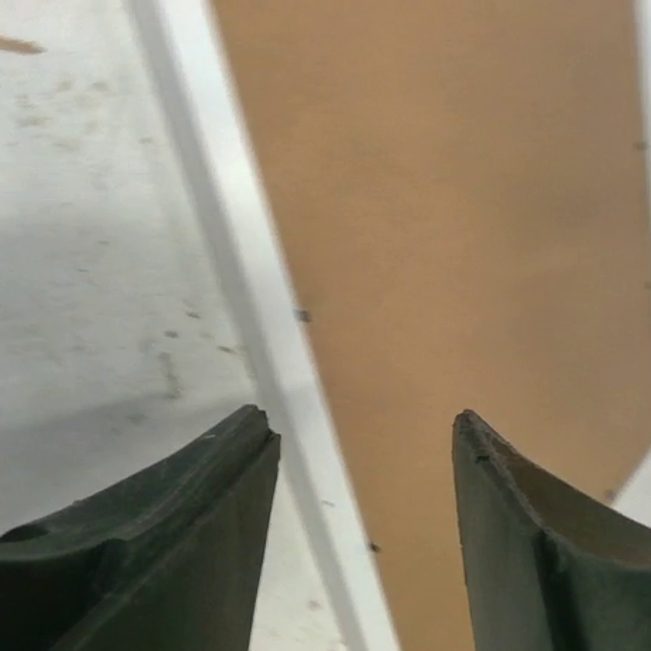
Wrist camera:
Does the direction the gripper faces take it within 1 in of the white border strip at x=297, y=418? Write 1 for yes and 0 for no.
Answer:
0
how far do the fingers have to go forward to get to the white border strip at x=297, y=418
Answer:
Around 1.5 in.
